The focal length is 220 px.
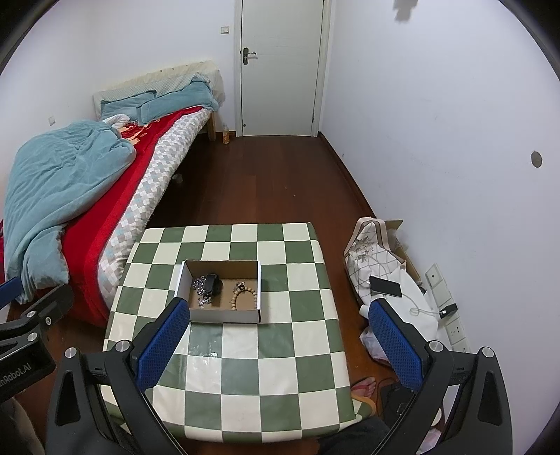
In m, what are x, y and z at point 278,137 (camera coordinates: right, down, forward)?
(0.001, -1.112, 2.208)

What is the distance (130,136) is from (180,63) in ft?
3.255

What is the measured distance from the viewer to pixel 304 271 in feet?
1.742

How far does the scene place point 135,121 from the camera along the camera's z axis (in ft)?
4.687

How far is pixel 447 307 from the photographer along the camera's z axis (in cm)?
56.8

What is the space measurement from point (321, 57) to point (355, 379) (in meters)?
2.509

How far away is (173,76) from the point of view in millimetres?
1488

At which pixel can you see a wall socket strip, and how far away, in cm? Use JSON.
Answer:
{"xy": [454, 317], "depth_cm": 56.6}

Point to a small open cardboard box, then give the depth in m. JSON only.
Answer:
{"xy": [224, 317], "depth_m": 0.407}

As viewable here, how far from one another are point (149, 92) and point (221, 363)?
2.378m

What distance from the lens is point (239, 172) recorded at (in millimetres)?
1654

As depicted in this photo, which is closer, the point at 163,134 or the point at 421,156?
the point at 421,156

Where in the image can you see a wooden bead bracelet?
(243,296)

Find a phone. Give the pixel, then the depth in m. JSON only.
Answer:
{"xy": [385, 286], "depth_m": 0.764}

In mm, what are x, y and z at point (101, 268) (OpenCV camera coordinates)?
(-512, 88, 466)

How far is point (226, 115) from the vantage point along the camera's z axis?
1975 mm

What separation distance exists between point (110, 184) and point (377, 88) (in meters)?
1.478

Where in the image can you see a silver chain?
(201, 285)

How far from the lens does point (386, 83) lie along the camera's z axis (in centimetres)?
86.3

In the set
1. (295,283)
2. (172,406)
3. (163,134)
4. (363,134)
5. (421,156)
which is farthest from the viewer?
(363,134)

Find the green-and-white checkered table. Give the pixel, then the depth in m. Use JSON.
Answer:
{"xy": [245, 368], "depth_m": 0.366}

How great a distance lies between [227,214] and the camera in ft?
4.278

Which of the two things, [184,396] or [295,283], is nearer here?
[184,396]
